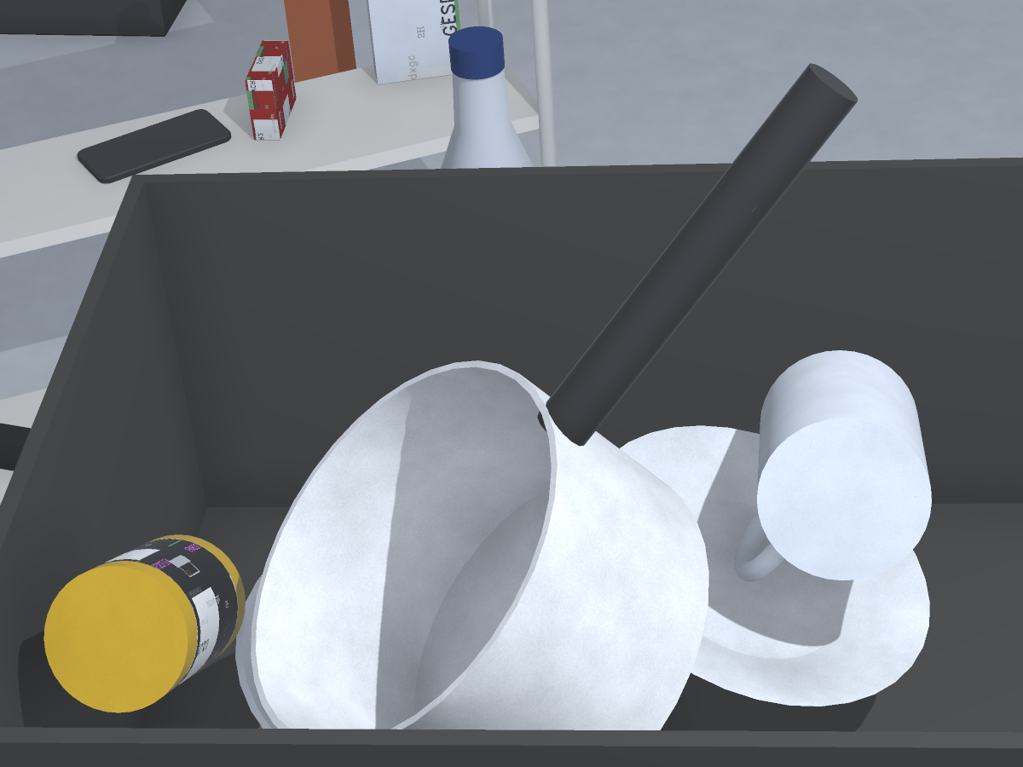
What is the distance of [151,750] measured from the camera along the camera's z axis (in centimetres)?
78.8

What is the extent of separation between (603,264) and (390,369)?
13.5 centimetres

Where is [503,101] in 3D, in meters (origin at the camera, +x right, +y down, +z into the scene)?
(-0.004, -0.157, 1.200)

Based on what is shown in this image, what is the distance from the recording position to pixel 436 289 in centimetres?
113.4

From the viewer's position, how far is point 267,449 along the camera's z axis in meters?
1.21

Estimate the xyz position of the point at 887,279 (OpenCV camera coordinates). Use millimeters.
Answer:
(193, -54, 1111)

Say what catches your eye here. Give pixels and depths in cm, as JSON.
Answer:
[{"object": "bottle", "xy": [143, 622], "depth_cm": 87.3}]

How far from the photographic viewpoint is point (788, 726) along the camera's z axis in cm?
106.9

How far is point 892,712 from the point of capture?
3.518 ft

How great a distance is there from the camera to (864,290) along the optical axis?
1.12 meters

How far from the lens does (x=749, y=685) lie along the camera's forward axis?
98.5cm

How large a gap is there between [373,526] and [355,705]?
7.9 cm

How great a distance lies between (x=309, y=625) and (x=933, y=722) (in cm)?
33.3

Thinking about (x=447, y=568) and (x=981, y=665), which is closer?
(x=447, y=568)

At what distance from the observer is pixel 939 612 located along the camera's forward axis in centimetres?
112.7

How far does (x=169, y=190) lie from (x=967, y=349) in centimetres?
42.3

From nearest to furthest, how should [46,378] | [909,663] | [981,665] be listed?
1. [909,663]
2. [981,665]
3. [46,378]

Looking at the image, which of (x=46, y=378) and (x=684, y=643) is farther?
(x=46, y=378)
